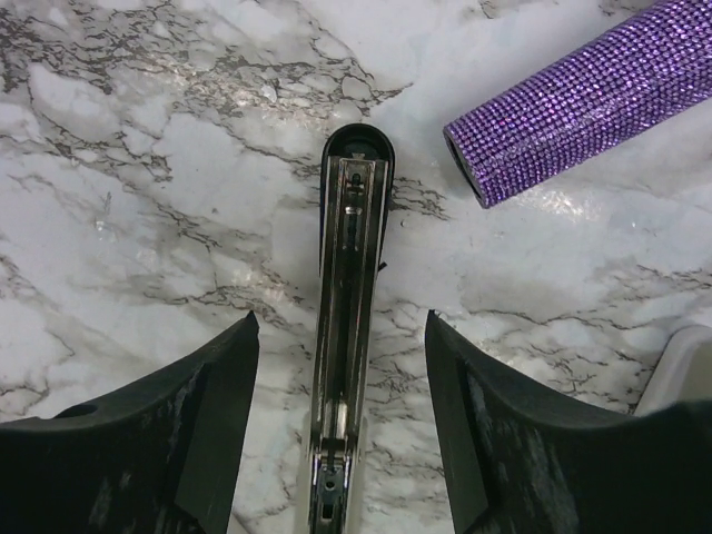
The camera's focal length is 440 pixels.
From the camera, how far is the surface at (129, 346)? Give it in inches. 8.4 inches
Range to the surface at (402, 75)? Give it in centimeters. 17.7 centimeters
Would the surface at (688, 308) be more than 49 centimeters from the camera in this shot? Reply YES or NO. NO
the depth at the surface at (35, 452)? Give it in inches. 1.9 inches
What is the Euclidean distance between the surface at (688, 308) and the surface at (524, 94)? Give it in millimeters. 134 millimeters
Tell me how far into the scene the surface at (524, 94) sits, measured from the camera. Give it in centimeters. 15.3 centimeters
